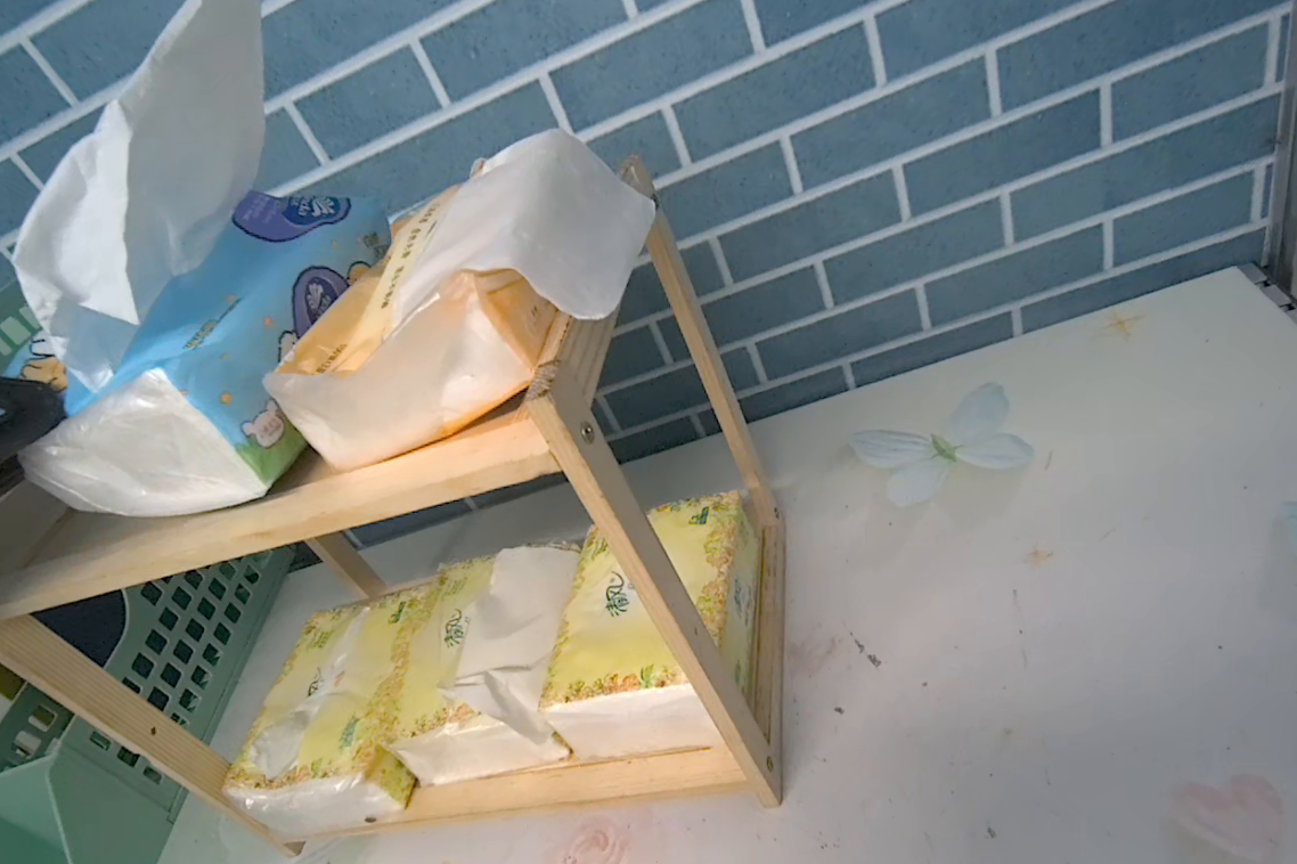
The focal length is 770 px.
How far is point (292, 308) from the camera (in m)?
0.281
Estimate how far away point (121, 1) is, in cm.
43.8
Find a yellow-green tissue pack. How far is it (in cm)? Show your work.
Location: (475, 731)
Edges: (479, 777), (491, 556)
Size in pixels = √((491 − 479)² + (777 − 556)²) = 221 px
Actual size ≈ 12.0 cm
Distance from the camera = focal length × actual size ÷ size in pixels = 770 × 12.0 ÷ 221 = 41.8 cm
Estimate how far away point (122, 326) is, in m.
0.270
